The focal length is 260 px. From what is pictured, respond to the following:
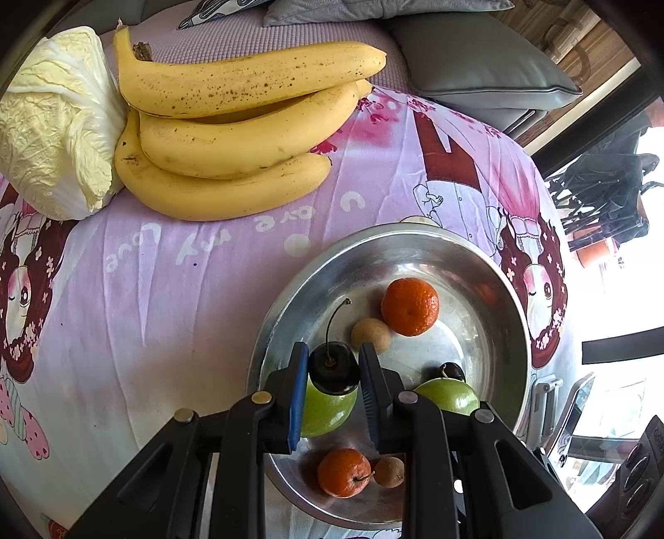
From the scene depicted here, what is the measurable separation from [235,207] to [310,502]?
209mm

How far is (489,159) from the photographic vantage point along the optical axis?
263 millimetres

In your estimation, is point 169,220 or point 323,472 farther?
point 169,220

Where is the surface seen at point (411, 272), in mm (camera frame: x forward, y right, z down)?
(192, 63, -10)

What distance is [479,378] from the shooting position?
19.4cm

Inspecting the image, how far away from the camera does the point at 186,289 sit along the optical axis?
159 millimetres

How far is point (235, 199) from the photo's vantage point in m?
0.16

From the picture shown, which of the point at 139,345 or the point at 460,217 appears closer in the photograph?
the point at 139,345

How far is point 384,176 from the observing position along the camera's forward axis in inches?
8.46

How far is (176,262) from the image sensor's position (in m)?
0.16

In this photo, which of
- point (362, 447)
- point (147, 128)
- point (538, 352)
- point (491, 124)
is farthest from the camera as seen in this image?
point (491, 124)

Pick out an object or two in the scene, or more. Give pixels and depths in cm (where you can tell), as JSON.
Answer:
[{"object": "dark cherry", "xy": [334, 373], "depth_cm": 11.6}, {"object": "green fruit", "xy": [328, 410], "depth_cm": 13.4}, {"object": "cabbage", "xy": [54, 133]}, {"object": "pink printed cloth", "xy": [187, 298], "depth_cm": 15.7}]

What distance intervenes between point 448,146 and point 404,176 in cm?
9.9

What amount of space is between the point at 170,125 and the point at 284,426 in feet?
0.57

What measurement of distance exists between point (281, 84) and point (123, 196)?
0.527 feet

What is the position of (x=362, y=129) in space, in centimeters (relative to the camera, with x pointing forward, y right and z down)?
(22.5, 3.3, -16.0)

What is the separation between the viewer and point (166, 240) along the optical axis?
6.34 inches

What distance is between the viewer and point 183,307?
0.16 meters
